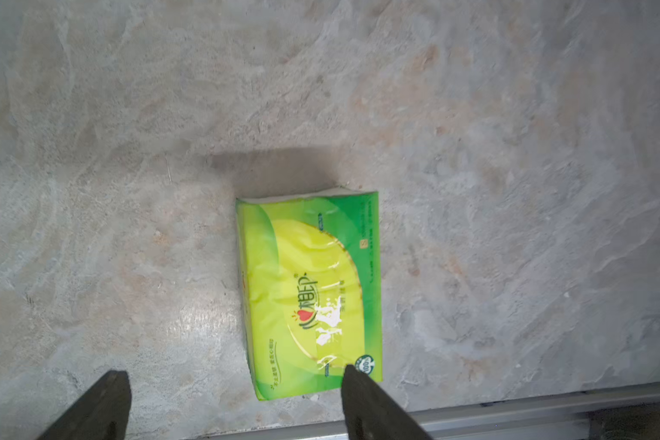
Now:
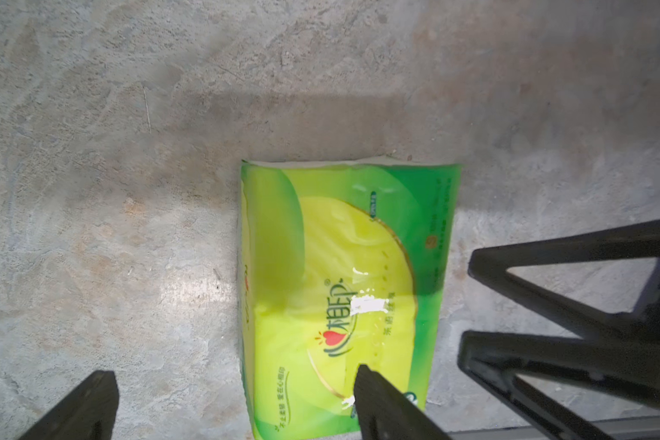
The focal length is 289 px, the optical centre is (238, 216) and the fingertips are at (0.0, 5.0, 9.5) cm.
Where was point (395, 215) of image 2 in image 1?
[336, 228]
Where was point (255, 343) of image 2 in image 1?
[251, 324]
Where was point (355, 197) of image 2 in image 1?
[308, 218]
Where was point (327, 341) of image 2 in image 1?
[300, 318]
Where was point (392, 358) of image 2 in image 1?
[349, 328]
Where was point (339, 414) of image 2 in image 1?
[316, 373]
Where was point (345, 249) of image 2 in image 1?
[305, 253]
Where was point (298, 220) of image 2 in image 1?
[272, 236]
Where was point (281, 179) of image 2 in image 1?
[259, 210]
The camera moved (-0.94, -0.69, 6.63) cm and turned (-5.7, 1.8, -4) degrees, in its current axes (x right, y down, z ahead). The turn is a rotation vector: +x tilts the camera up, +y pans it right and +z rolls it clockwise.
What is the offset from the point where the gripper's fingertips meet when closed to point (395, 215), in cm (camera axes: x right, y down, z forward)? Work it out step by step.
Match in image 1: (336, 228)
Lens distortion: small
Corrected for the turn = (336, 228) rotated by (5.7, -1.8, 4) degrees = (326, 206)
Disparity in x = 326 - 395 = -69 px
Pixels from centre = 326 - 238 = 88 px
Depth = (focal length × move right - pixels from centre × move ahead) / disparity = (289 × (-0.94) - 88 × 6.63) / (-69) = (-271.66 - 583.44) / (-69) = -855.1 / (-69) = 12.4 cm
Right of the camera = (x - centre x) × depth / focal length = (395 - 238) × 12.4 / 289 = 6.7 cm
Down from the camera = (y - centre y) × depth / focal length = (215 - 216) × 12.4 / 289 = 0.0 cm
From the fingertips = (right, down, depth) - fingertips = (6.7, 0.0, 12.4) - (0.0, 5.0, 9.5) = (6.7, -5.0, 2.9) cm
Between the fingers? no
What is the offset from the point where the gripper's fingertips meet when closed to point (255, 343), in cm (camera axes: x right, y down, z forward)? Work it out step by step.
Match in image 1: (251, 324)
Lens distortion: small
Corrected for the turn = (251, 324) rotated by (5.7, -1.8, 4) degrees = (235, 293)
Disparity in y = 293 - 343 = -50 px
Pixels from centre = 293 - 216 = 77 px
Depth = (focal length × move down - pixels from centre × move ahead) / disparity = (289 × (-0.69) - 77 × 6.63) / (-50) = (-199.41 - 510.51) / (-50) = -709.92 / (-50) = 14.2 cm
Right of the camera ≈ 0.9 cm
Down from the camera ≈ 5.8 cm
From the fingertips = (right, down, depth) - fingertips = (0.9, 5.8, 14.2) - (0.0, 5.0, 9.5) = (0.9, 0.8, 4.7) cm
Between the fingers? no
